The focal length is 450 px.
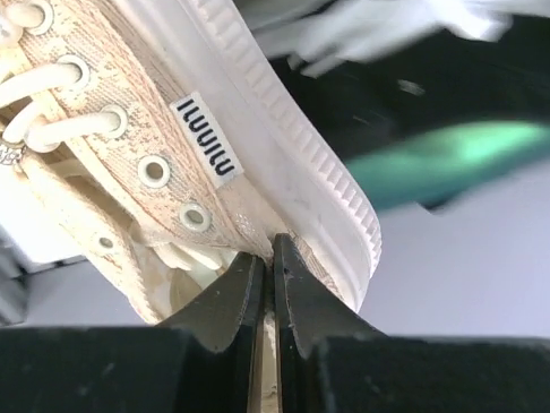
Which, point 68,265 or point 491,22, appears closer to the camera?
point 491,22

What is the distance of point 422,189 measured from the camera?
0.909ft

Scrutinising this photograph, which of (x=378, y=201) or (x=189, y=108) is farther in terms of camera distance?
(x=378, y=201)

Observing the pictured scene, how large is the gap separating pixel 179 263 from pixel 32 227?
236mm

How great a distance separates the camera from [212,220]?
0.125 m

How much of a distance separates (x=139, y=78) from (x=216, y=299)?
0.059 meters

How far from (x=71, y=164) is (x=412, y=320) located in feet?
1.051

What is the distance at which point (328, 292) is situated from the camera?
97 mm

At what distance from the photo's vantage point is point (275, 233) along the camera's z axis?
129 mm

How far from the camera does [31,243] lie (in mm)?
339

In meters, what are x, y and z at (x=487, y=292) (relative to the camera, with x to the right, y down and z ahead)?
(0.185, 0.075, 0.387)

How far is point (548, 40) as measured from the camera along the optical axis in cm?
24.3

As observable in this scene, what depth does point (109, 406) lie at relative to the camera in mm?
32

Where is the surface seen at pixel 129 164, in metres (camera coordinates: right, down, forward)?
(-0.040, -0.012, 0.122)

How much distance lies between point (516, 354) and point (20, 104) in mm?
129

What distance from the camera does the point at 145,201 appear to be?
128 millimetres

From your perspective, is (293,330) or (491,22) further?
(491,22)

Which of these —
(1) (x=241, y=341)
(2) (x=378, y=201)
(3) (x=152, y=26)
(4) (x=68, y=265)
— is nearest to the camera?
(1) (x=241, y=341)

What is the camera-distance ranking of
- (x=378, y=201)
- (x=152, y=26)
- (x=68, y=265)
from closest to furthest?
1. (x=152, y=26)
2. (x=378, y=201)
3. (x=68, y=265)

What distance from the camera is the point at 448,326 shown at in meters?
0.370

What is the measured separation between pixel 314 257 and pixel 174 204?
0.046 metres

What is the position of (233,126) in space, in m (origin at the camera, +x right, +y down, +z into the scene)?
(-0.011, -0.022, 0.122)

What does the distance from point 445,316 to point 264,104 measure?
0.313 metres
